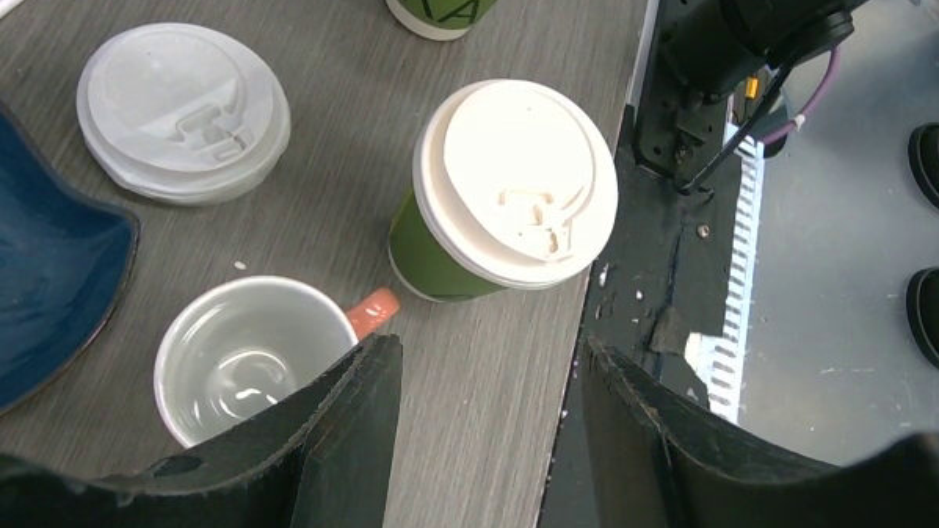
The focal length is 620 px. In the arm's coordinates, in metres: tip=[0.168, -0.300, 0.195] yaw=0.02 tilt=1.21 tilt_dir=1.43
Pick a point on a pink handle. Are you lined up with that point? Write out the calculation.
Pink handle: at (381, 304)
Spot straight below the gripper: (355, 409)
Error right in the picture ≈ -0.004 m
Error up in the picture ≈ 0.036 m
Picture right, in the arm's axes = (cos(yaw), sin(yaw)) = (cos(0.02), sin(0.02)) = (1.000, 0.020)
Picture up, in the arm's axes = (-sin(yaw), cos(yaw)) = (-0.020, 1.000)
Move = error right · picture right + error up · picture up = -0.004 · (1.000, 0.020) + 0.036 · (-0.020, 1.000) = (-0.005, 0.036) m
New position = tip + move = (0.168, -0.300) + (-0.005, 0.036) = (0.163, -0.264) m
Length of the move = √((-0.005)² + 0.036²) = 0.036 m
Lined up (within 0.02 m)? 0.036 ≥ 0.02, so no
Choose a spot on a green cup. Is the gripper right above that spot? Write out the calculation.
Green cup: at (510, 206)
Spot straight below the gripper: (355, 409)
Error right in the picture ≈ 0.034 m
Error up in the picture ≈ 0.068 m
Picture right, in the arm's axes = (cos(yaw), sin(yaw)) = (cos(0.02), sin(0.02)) = (1.000, 0.020)
Picture up, in the arm's axes = (-sin(yaw), cos(yaw)) = (-0.020, 1.000)
Move = error right · picture right + error up · picture up = 0.034 · (1.000, 0.020) + 0.068 · (-0.020, 1.000) = (0.033, 0.069) m
New position = tip + move = (0.168, -0.300) + (0.033, 0.069) = (0.201, -0.231) m
Length of the move = √(0.033² + 0.069²) = 0.076 m
Lined up (within 0.02 m)? 0.076 ≥ 0.02, so no
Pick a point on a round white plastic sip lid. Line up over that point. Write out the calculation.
Round white plastic sip lid: at (182, 112)
Spot straight below the gripper: (355, 409)
Error right in the picture ≈ -0.093 m
Error up in the picture ≈ 0.128 m
Picture right, in the arm's axes = (cos(yaw), sin(yaw)) = (cos(0.02), sin(0.02)) = (1.000, 0.020)
Picture up, in the arm's axes = (-sin(yaw), cos(yaw)) = (-0.020, 1.000)
Move = error right · picture right + error up · picture up = -0.093 · (1.000, 0.020) + 0.128 · (-0.020, 1.000) = (-0.096, 0.126) m
New position = tip + move = (0.168, -0.300) + (-0.096, 0.126) = (0.072, -0.174) m
Length of the move = √((-0.096)² + 0.126²) = 0.158 m
Lined up before the move (within 0.02 m)? 0.158 ≥ 0.02, so no
